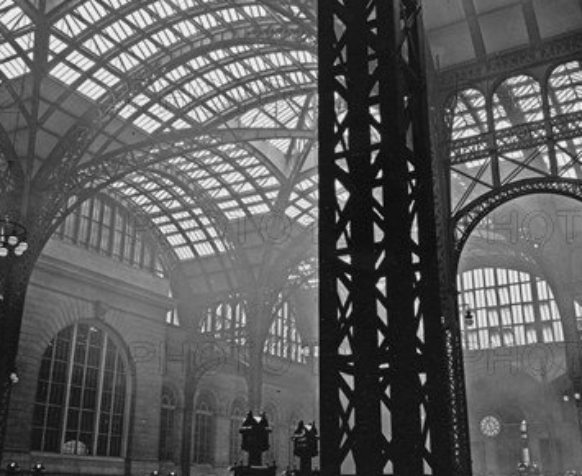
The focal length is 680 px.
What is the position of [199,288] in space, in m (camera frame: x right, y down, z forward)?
(-6.23, 3.38, 46.56)

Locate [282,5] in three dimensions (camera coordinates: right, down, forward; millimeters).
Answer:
(-270, -7690, 22439)

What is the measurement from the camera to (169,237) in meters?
45.2

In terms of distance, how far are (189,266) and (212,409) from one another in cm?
987

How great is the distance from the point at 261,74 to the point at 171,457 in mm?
24702

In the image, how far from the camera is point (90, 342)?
3793cm

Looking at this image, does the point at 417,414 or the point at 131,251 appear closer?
the point at 417,414

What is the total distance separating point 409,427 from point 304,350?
51441 mm

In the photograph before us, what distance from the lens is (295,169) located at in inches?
1389

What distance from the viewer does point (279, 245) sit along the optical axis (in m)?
40.1

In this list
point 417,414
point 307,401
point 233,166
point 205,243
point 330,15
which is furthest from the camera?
point 307,401

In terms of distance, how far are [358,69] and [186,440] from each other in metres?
38.6

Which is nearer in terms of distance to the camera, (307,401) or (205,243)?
(205,243)

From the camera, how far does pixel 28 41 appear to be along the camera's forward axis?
27985 millimetres

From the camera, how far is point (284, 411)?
52.6 metres

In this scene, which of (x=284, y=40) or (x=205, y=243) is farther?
(x=205, y=243)

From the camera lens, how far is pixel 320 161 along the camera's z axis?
235 inches

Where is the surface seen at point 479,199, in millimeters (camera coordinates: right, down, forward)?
(5465, -1123, 19837)

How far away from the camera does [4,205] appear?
2988 centimetres

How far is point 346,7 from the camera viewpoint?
6.19 meters

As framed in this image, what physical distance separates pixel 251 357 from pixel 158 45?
17.5 meters

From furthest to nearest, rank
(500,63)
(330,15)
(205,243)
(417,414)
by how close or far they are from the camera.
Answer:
(205,243) → (500,63) → (330,15) → (417,414)

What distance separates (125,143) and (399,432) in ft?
98.2
